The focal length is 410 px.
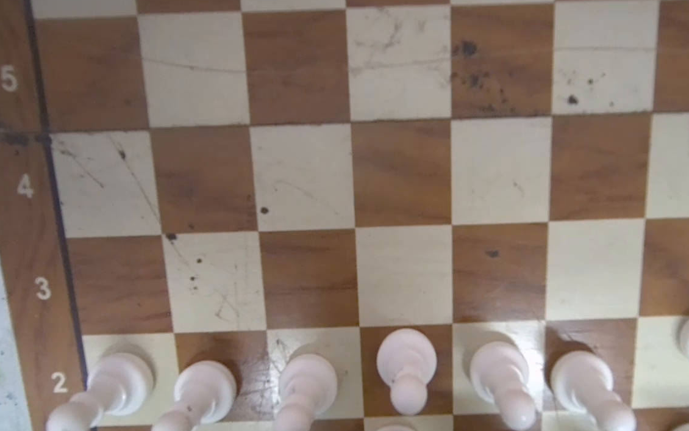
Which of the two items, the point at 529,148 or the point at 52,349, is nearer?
the point at 529,148

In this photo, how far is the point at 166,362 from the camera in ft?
0.391

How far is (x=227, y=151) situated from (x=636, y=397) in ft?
0.422

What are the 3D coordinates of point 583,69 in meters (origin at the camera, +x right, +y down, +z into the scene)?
(0.060, -0.034, 0.099)

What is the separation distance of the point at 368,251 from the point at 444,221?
0.070 feet

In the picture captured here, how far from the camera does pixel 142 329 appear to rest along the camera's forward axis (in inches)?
4.70

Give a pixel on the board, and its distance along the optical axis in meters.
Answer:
[17, 295], 0.123 meters

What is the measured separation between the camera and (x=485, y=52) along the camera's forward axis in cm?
10.2

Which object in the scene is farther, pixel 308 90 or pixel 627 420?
pixel 308 90

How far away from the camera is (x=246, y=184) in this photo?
112 millimetres

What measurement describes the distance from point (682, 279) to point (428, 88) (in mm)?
83

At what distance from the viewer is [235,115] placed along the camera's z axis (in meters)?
0.112

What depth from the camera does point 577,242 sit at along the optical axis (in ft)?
0.334

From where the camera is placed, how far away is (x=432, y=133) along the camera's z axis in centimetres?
10.5

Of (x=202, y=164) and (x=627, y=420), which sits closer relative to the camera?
(x=627, y=420)

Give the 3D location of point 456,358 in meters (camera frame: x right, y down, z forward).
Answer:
(0.031, 0.037, 0.108)

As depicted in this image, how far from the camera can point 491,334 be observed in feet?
0.350

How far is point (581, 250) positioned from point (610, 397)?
3.5 cm
